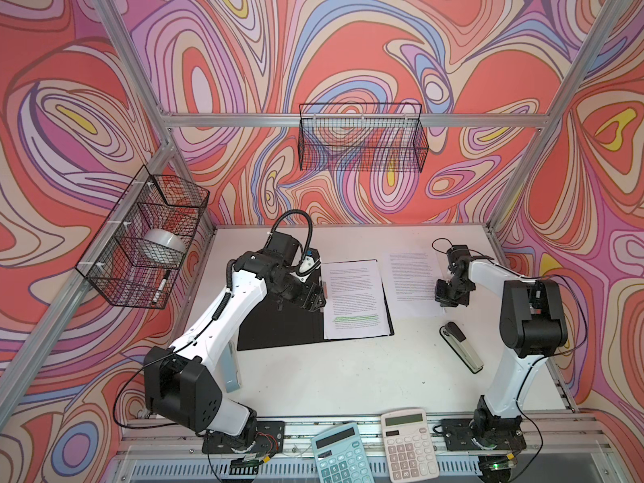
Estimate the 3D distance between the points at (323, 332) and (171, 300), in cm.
52.2
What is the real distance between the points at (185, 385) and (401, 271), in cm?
82.5
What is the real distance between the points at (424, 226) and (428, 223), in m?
0.022
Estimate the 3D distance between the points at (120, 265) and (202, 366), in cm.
47.6
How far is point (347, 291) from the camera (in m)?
1.032
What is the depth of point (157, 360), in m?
0.414
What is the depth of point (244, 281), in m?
0.532
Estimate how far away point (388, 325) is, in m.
0.949
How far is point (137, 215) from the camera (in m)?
0.775
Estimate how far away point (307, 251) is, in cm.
73.1
